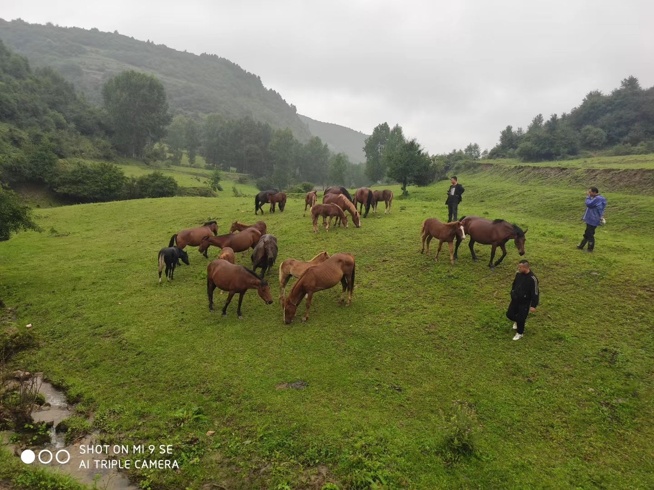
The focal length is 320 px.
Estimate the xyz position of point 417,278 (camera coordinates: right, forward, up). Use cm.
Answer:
(292, 1043, -109)

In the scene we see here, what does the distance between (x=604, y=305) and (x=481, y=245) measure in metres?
4.82

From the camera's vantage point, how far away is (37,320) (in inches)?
366

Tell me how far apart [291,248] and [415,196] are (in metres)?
20.0

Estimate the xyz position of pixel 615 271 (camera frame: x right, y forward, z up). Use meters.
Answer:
(8.60, 9.65, -0.78)

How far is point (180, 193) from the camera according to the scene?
118 ft

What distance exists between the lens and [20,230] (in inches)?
768

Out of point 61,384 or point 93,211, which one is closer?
point 61,384

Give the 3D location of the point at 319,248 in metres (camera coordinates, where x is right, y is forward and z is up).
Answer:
(-0.33, 13.43, -0.16)

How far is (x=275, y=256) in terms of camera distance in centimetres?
1162

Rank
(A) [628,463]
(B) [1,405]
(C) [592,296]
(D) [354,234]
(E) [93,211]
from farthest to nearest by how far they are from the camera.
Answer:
(E) [93,211] > (D) [354,234] > (C) [592,296] > (B) [1,405] > (A) [628,463]

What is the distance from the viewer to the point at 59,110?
193 feet

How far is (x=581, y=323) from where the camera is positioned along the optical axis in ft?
25.3

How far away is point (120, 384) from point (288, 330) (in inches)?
147

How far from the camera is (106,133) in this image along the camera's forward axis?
61094 mm

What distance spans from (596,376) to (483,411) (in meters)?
2.54

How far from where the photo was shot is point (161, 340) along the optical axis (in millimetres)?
8102

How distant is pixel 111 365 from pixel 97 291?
5076 mm

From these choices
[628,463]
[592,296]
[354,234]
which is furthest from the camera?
[354,234]

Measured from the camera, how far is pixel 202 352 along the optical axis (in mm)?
7586

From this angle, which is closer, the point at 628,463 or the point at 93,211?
the point at 628,463

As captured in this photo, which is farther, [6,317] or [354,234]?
[354,234]

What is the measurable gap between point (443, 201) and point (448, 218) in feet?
36.7
